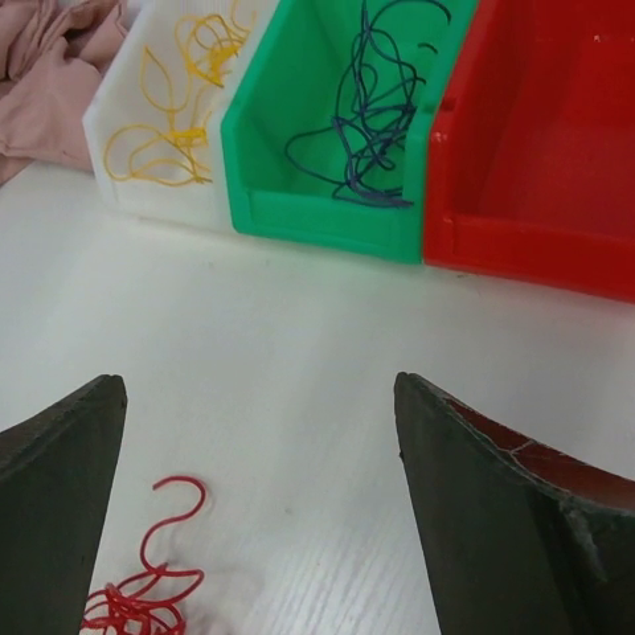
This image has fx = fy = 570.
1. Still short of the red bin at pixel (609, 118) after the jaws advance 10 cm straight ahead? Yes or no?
yes
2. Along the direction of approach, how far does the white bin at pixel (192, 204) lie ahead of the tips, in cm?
The white bin at pixel (192, 204): 20.9 cm.
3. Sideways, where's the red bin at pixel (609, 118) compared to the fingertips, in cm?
About 18.9 cm right, I think.
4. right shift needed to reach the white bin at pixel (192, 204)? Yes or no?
no
